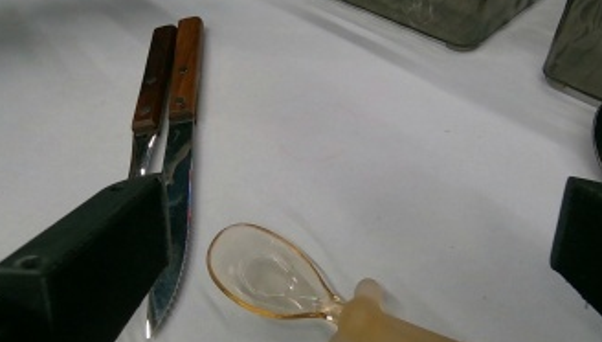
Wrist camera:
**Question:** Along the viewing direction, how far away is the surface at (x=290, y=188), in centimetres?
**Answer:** 17.2 centimetres.

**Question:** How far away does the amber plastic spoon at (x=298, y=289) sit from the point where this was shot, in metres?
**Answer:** 0.141 metres.

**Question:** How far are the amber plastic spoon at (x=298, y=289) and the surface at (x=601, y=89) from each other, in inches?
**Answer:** 6.1 inches.

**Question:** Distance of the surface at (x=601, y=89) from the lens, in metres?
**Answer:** 0.167 metres.

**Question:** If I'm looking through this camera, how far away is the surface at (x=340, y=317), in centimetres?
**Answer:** 12.7 centimetres.

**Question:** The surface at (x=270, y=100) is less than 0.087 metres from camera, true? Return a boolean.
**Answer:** False

